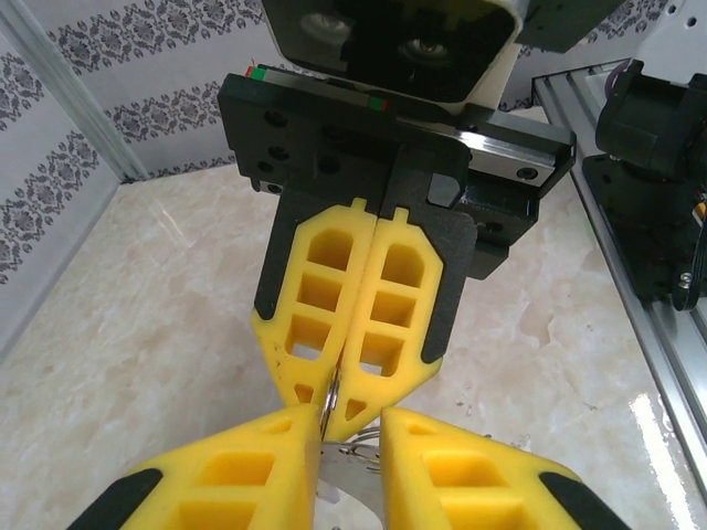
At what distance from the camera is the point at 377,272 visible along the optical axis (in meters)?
0.11

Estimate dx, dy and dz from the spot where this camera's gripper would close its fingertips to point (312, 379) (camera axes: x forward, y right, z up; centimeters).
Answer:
(1.7, -0.9, 0.6)

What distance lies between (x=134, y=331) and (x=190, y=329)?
79mm

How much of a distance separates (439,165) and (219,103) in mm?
62

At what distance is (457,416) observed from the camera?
348 millimetres

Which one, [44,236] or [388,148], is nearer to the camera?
[388,148]

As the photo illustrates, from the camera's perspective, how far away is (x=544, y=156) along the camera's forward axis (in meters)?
0.12

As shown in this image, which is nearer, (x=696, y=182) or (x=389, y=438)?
(x=389, y=438)

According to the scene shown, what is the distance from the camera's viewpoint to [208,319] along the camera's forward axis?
19.52 inches

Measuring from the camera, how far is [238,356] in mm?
450

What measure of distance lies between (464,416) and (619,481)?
0.11 meters

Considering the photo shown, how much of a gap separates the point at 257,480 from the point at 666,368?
0.37m

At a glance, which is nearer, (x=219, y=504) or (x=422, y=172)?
(x=219, y=504)

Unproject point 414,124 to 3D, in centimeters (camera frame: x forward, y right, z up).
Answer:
(12.2, 1.9, 4.1)

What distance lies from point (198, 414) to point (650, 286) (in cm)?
42.4

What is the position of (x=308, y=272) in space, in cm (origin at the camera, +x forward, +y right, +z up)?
(11.1, -1.0, -0.1)

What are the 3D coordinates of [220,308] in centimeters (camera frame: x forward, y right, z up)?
(50.3, -14.5, -4.6)

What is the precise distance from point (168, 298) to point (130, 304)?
0.185 ft

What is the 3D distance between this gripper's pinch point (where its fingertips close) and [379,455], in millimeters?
17

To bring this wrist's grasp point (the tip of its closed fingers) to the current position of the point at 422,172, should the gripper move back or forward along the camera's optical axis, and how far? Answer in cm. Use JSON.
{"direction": "forward", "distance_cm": 2.0}

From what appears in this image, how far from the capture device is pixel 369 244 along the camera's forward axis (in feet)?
0.37

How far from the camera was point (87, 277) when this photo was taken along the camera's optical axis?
617mm

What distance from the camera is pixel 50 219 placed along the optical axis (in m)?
0.68

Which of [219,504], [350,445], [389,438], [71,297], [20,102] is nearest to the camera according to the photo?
[219,504]

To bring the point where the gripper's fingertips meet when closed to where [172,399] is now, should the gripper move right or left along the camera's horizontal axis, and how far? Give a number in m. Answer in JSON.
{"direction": "left", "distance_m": 0.175}

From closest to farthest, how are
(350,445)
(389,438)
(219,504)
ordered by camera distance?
(219,504) < (389,438) < (350,445)

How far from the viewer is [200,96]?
71.6 centimetres
